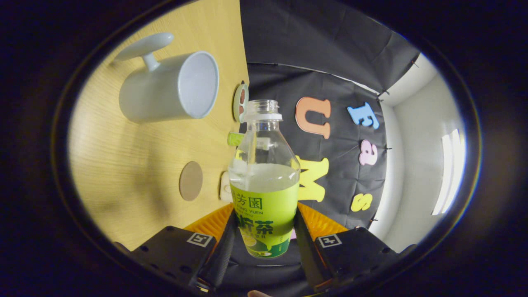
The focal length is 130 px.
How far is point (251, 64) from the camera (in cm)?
75.3
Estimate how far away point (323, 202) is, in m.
0.81
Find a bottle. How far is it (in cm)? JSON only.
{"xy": [265, 166], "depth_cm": 9.6}
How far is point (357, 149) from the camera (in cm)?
87.9
